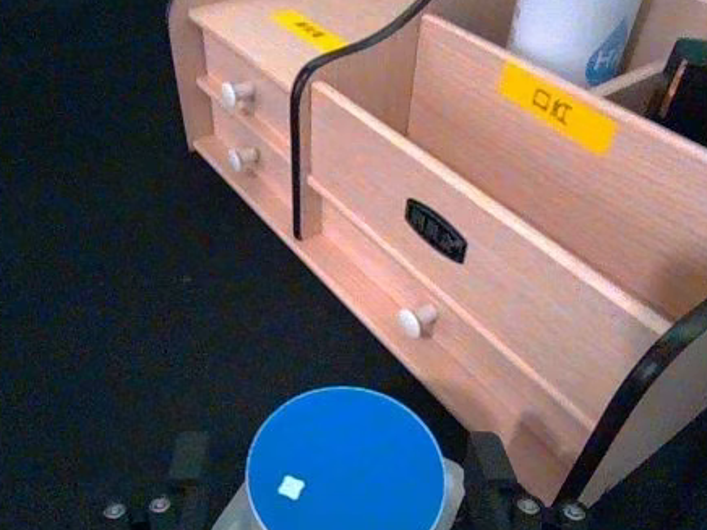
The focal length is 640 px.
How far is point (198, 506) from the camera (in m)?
0.139
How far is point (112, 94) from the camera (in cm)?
43.0
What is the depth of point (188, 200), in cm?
34.8
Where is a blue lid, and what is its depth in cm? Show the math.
Position in the image: (347, 477)
Edge pixels: (247, 479), (445, 479)
Apparent span = 445 − 247 = 198 px
True span ≈ 4.4 cm
Depth = focal length × true span ÷ apparent span = 640 × 4.4 ÷ 198 = 14.2 cm
